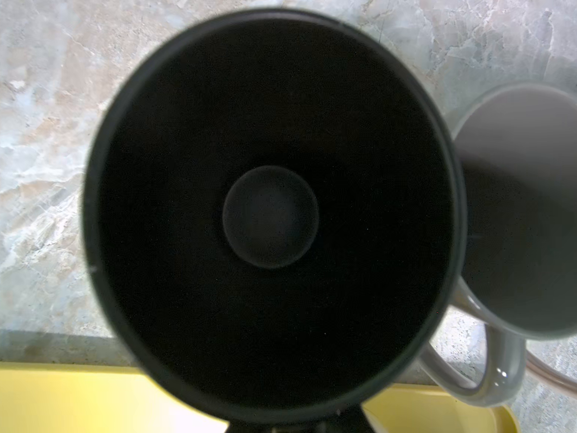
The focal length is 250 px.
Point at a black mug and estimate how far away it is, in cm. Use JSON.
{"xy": [274, 211], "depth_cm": 15.1}
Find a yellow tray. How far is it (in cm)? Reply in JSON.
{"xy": [8, 398], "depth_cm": 14.8}
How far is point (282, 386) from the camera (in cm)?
6.2
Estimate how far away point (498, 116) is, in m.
0.09
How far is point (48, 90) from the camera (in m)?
0.17
